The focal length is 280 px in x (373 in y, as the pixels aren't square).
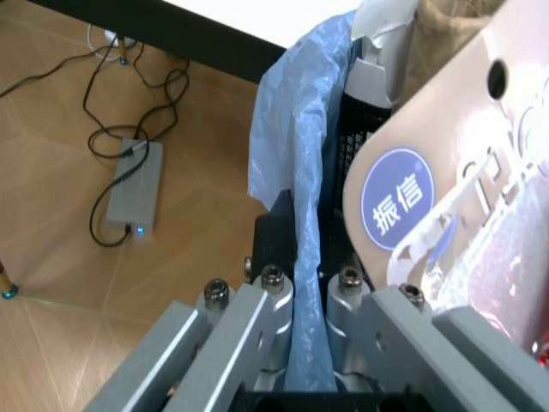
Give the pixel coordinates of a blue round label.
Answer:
(399,196)

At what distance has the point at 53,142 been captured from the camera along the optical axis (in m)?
0.95

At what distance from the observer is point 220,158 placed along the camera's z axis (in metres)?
1.11

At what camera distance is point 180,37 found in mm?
218

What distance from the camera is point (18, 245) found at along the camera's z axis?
80.2cm

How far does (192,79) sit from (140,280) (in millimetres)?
708

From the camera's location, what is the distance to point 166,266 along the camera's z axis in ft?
2.94

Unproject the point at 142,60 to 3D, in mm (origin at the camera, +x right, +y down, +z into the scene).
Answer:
(-567, -478, 1197)

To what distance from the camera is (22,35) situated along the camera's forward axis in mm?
1070

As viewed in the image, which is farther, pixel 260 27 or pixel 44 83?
pixel 44 83

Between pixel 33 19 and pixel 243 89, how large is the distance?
0.86m

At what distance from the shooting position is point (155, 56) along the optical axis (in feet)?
4.00

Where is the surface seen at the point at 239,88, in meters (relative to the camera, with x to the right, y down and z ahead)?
(-0.158, -0.413, 1.287)

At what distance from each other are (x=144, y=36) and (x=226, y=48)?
6.9 cm

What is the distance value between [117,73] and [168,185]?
46.0 centimetres

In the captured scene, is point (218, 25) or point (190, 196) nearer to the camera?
point (218, 25)

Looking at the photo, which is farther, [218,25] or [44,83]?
[44,83]

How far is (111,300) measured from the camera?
813 millimetres
